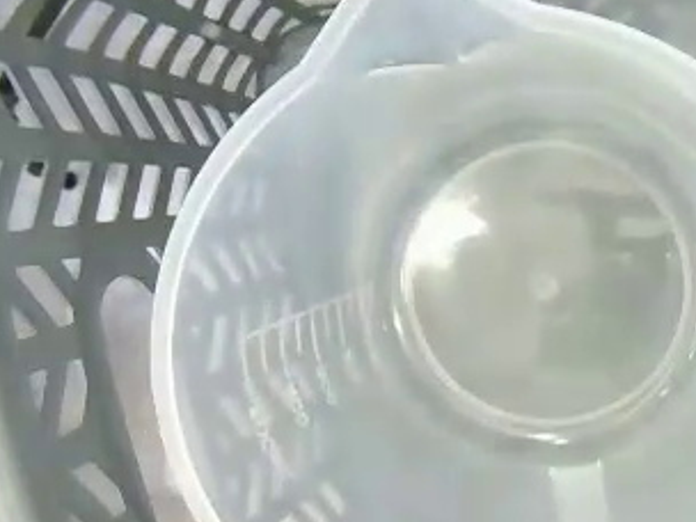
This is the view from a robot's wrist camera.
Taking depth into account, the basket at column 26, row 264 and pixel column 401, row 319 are 9.1 cm apart.
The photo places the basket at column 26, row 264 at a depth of 12.9 cm.
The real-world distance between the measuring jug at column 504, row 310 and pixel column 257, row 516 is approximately 8.8 cm.
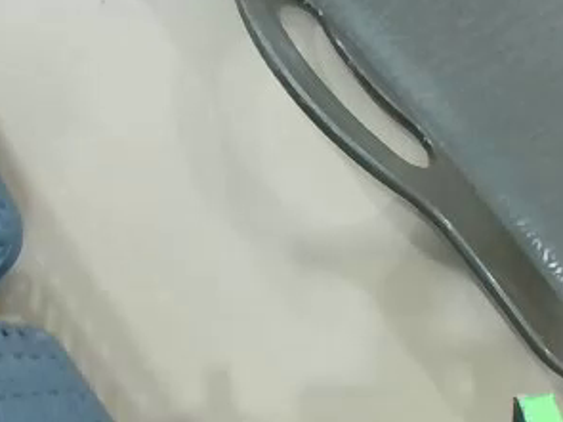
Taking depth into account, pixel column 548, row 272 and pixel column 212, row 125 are 13.6 cm apart.
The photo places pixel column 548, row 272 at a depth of 23.0 cm.
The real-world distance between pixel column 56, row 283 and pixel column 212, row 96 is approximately 9.8 cm.
